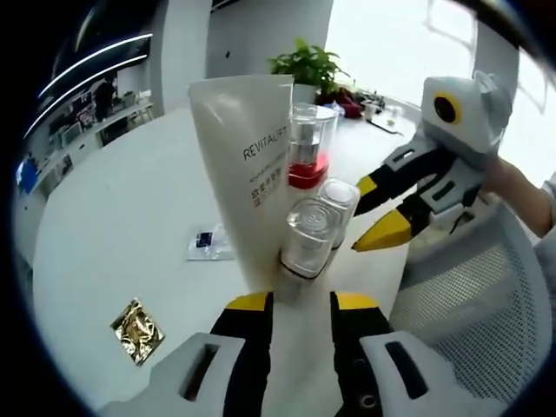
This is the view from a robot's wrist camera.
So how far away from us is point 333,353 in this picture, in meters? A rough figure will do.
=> 0.14
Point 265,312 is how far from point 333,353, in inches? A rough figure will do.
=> 5
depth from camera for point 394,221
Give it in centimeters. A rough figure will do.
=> 13
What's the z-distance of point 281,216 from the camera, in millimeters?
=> 101
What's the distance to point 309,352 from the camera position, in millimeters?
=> 141
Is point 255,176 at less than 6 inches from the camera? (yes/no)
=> yes
